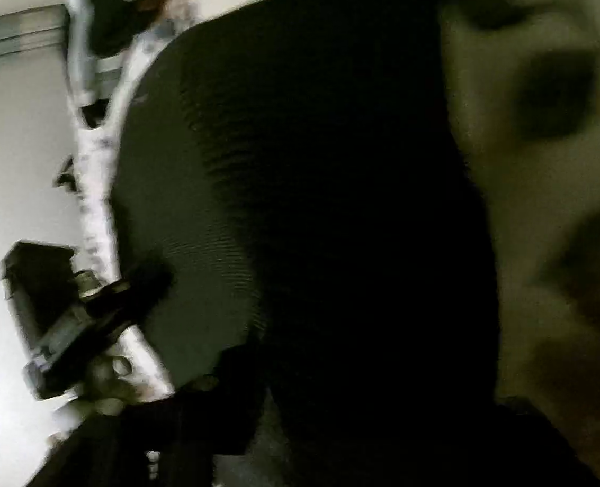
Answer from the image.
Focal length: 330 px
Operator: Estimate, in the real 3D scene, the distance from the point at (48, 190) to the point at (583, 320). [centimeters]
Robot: Somewhere around 229.0 cm.
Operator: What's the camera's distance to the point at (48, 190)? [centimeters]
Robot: Depth: 159.8 cm.
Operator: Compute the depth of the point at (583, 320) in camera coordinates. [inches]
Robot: Roughly 2.7 in from the viewpoint.
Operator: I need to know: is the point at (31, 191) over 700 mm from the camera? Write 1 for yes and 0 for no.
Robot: 1
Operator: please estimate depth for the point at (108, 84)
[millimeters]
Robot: Estimated at 308 mm.
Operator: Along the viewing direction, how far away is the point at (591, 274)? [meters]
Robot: It's about 0.065 m away.
